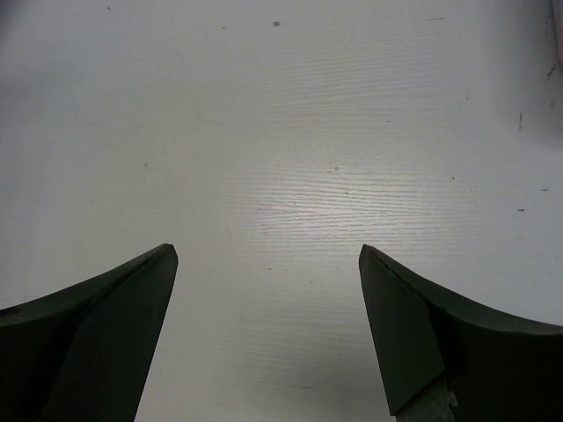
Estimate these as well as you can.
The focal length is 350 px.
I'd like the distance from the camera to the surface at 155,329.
126 mm
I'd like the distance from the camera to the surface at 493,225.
252 mm
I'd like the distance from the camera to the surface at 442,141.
272 mm
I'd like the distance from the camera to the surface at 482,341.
60 mm
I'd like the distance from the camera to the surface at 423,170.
272 mm
